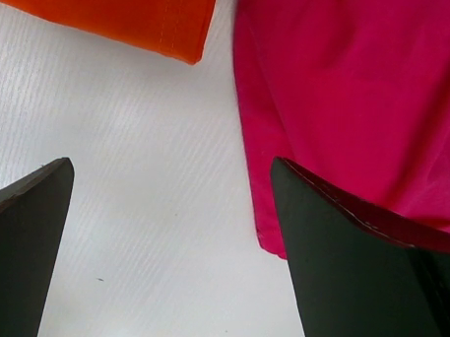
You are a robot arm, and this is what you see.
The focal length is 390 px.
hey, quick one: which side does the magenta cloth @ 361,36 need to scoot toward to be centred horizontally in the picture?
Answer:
left
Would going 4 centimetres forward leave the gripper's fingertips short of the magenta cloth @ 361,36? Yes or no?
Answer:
Yes.
